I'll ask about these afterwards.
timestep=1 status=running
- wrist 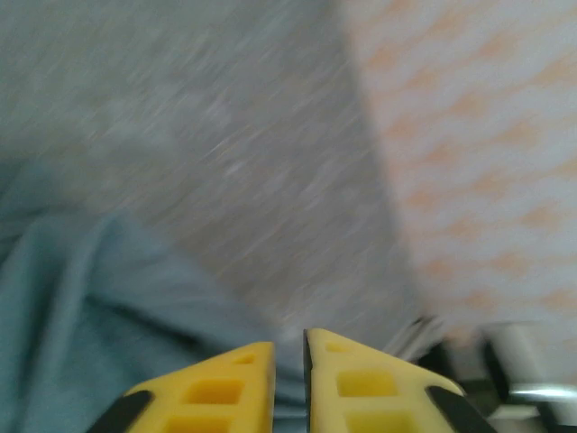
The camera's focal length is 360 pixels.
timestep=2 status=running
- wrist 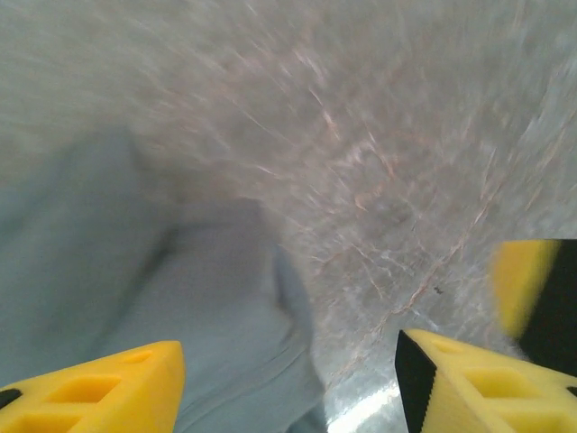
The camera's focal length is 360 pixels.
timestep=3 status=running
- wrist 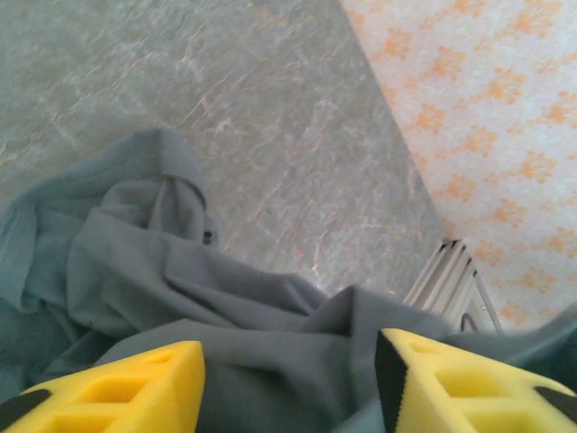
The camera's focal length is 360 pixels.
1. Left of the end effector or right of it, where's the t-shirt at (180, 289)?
left
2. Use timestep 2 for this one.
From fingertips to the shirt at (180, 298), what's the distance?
12.8 centimeters
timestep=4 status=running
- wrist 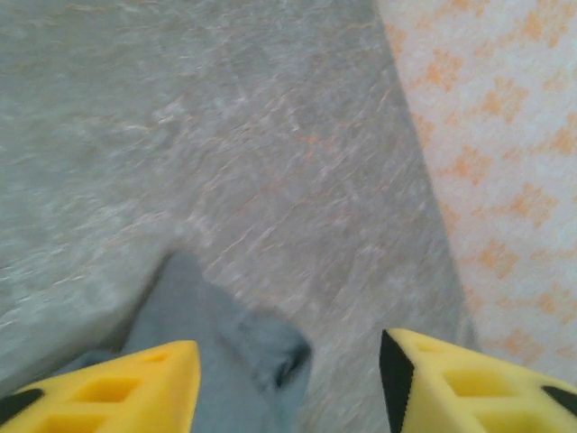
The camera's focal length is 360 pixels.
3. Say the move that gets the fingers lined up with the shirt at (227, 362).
left 4.7 centimeters and down 14.6 centimeters
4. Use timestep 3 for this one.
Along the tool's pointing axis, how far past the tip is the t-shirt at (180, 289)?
12.4 centimeters
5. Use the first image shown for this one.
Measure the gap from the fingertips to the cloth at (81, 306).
22.9 centimeters
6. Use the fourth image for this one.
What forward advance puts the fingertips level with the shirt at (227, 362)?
12.6 centimeters
